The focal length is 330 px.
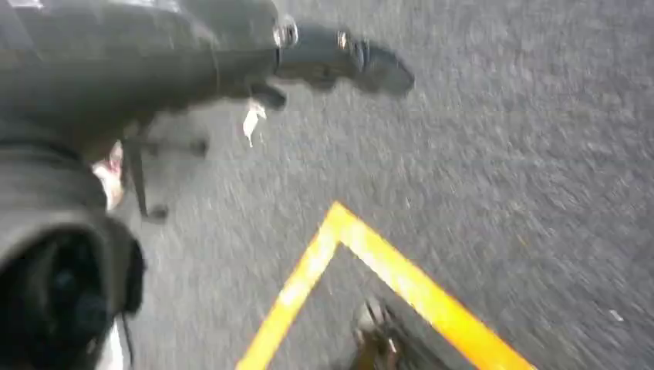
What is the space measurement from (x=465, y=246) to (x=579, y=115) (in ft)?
0.893

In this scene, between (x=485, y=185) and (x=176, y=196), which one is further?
(x=176, y=196)

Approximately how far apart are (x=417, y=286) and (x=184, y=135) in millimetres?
996

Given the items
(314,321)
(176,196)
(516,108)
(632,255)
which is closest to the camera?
(632,255)

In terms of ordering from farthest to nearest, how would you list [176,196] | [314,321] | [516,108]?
1. [176,196]
2. [314,321]
3. [516,108]

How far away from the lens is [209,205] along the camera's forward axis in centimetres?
108.1

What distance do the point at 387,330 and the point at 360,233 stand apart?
0.204 m

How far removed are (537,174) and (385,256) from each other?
1.034 ft

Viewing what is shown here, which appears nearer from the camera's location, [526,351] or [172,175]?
[526,351]

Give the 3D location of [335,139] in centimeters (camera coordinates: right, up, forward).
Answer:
(0.7, 11.8, 84.2)

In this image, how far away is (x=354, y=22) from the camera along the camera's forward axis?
34.03 inches

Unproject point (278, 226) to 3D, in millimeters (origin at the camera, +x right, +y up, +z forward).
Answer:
(-149, -113, 921)

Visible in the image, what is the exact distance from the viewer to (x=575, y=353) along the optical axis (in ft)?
1.493

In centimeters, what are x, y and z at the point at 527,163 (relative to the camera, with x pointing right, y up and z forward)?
(32.0, 3.7, 54.0)

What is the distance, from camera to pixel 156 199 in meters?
1.268

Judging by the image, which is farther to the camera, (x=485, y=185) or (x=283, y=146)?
(x=283, y=146)

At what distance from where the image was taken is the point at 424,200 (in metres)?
0.651

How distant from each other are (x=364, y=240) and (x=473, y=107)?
0.347 m

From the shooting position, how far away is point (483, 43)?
2.050 feet

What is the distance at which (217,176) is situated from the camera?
1.076 metres

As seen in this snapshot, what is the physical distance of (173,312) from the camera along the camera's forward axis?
1.115 meters

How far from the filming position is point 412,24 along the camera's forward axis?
0.743 m

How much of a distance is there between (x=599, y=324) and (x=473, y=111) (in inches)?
15.11
